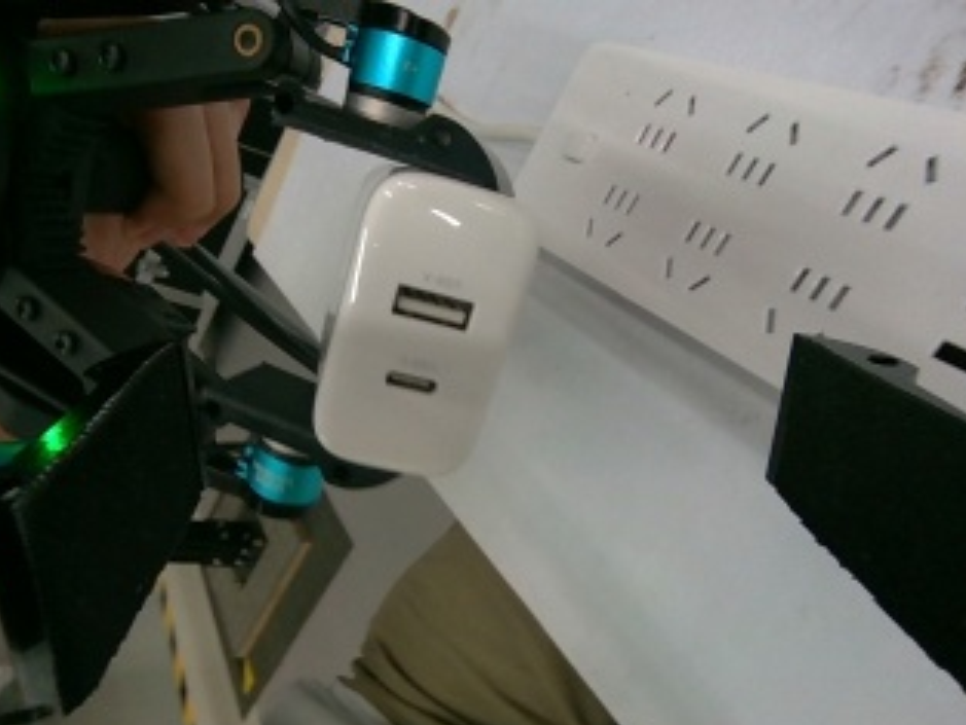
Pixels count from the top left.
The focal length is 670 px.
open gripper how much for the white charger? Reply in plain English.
Close to 2.7 centimetres.

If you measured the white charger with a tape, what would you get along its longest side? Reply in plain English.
4.9 centimetres end to end.

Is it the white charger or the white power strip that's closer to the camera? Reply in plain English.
The white charger is in front.

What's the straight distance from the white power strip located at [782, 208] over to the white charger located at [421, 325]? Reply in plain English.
It comes to 15.7 centimetres.

